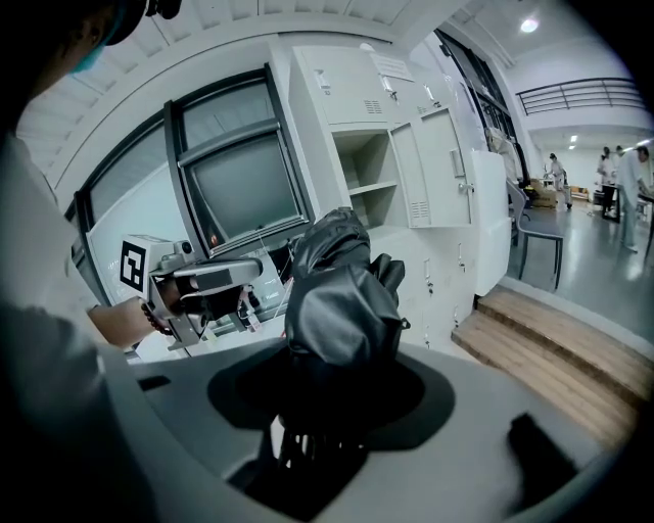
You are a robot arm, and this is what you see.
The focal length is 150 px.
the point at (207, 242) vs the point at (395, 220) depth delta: 35 cm.
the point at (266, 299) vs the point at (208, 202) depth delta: 38 cm.
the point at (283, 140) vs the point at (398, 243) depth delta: 42 cm.
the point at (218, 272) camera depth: 16 cm.
